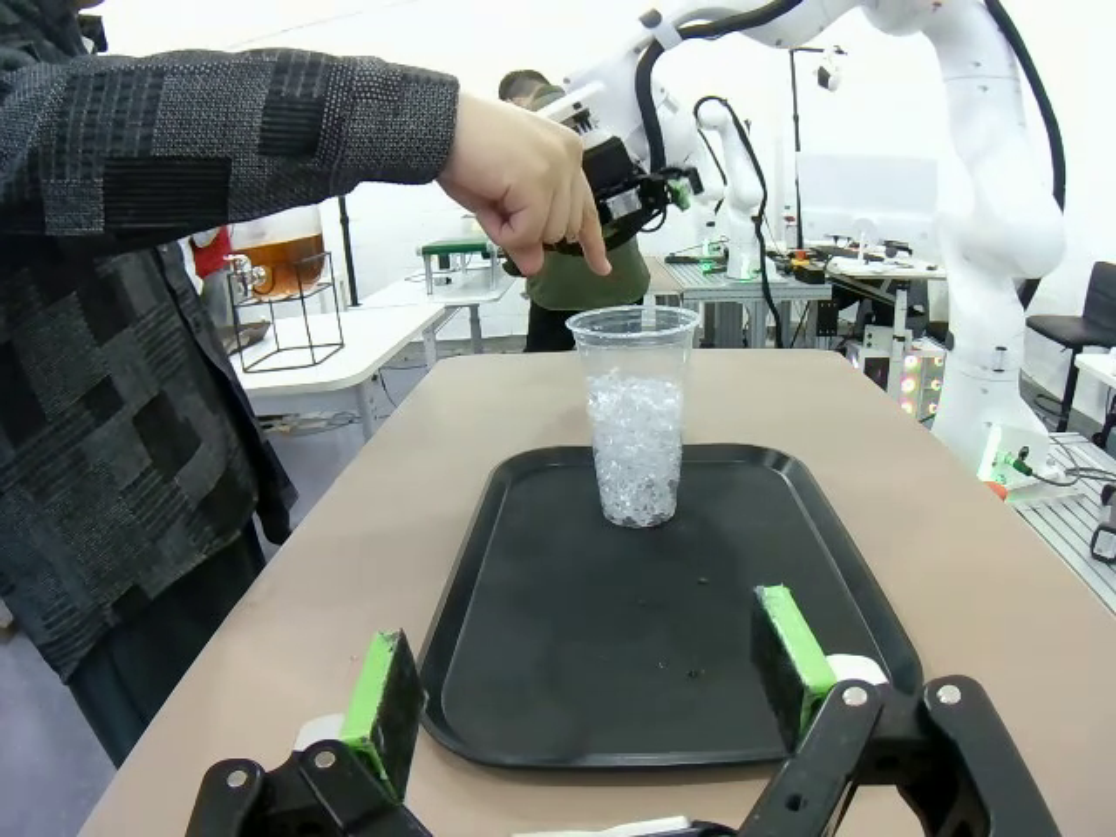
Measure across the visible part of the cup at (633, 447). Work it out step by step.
Real size ≈ 16.1 cm
Endpoints: (633, 306), (633, 527)
Size in the image = 527 − 306 = 221 px
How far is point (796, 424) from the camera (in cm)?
61.8
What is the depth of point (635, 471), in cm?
43.1
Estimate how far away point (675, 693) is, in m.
0.30
